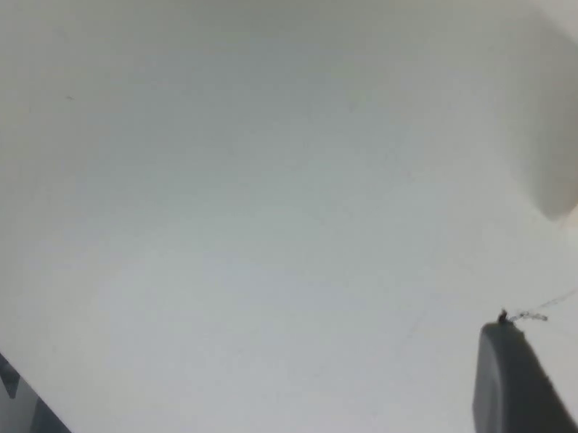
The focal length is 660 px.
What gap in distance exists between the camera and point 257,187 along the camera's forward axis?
0.914ft

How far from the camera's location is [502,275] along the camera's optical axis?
0.763 ft

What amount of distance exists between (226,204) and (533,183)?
0.126m

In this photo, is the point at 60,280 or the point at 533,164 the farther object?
the point at 60,280

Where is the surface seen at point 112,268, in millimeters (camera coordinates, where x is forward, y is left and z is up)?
(318, 85, -25)

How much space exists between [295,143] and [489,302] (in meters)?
0.098

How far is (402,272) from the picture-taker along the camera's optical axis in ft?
0.818

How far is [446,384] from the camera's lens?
24.3 cm

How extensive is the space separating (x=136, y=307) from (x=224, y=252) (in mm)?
57

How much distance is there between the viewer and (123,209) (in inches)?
12.34

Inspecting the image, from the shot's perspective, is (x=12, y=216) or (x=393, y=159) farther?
(x=12, y=216)

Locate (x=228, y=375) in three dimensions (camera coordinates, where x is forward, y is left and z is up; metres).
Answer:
(0.287, 0.026, -0.069)

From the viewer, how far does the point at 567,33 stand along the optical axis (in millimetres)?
222

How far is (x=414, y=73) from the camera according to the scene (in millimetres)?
246

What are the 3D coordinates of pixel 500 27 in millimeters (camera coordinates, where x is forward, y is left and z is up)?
(232, -74, 66)

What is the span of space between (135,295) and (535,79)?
19.7 centimetres

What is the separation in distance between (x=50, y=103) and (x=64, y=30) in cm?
3.7

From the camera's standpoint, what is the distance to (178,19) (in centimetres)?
29.7

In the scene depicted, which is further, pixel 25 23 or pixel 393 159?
pixel 25 23

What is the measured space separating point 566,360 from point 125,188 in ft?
0.663

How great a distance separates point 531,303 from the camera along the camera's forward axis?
22.8 cm
